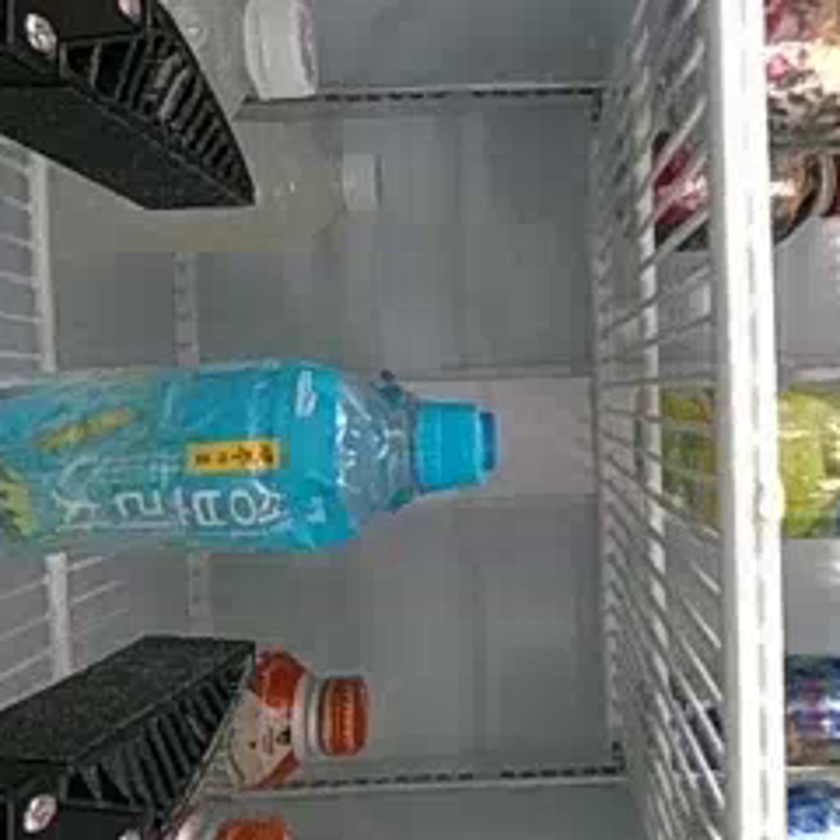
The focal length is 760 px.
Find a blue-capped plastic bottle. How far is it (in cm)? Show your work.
Pixel: (229, 456)
Edges: (194, 367), (200, 546)
Size in the image = sqrt((200 - 194)^2 + (546 - 367)^2) = 179 px
Physical size: about 5.9 cm
Distance from the camera = focal length * physical size / size in the image = 760 * 5.9 / 179 = 25.1 cm
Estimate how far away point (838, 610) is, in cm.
55.4
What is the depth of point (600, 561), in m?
0.542
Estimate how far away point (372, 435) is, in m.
0.255
